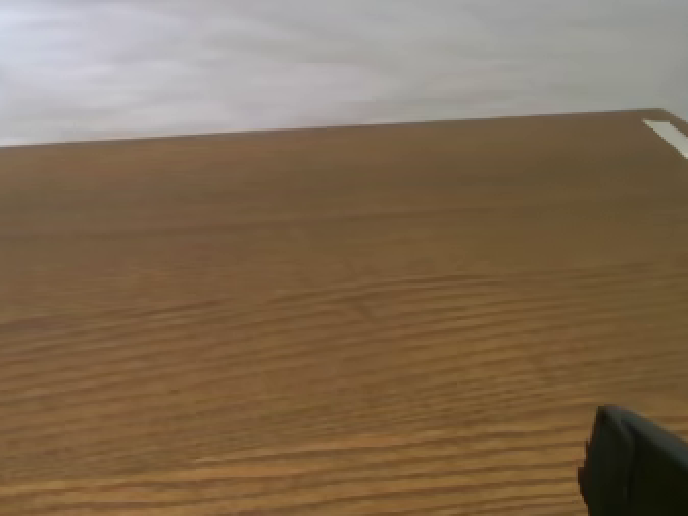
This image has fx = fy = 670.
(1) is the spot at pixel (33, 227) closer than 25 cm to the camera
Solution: No
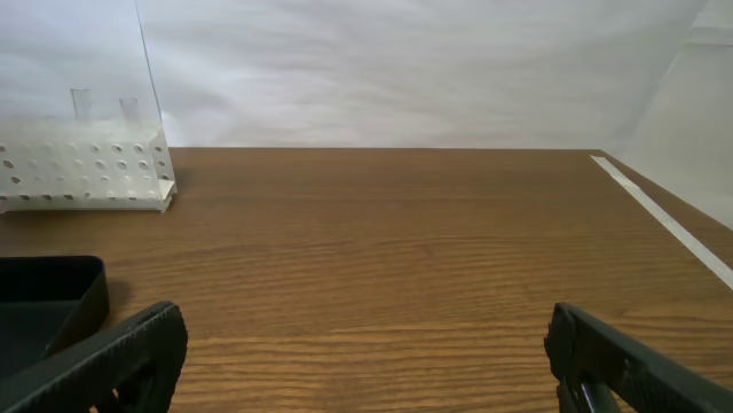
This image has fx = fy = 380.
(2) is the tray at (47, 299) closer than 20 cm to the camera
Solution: No
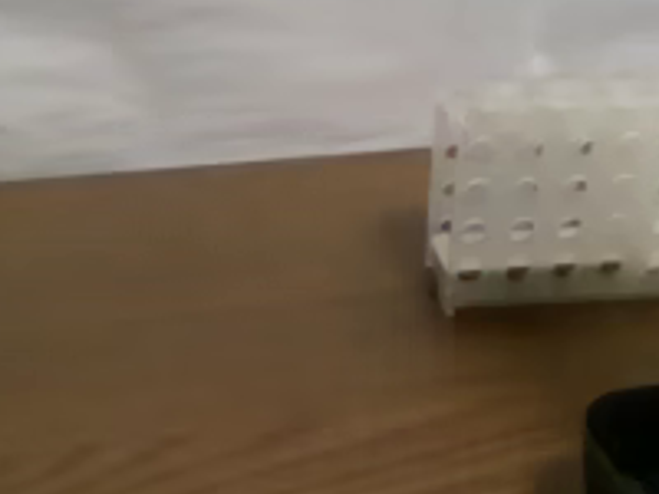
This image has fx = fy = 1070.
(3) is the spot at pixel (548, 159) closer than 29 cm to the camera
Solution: No
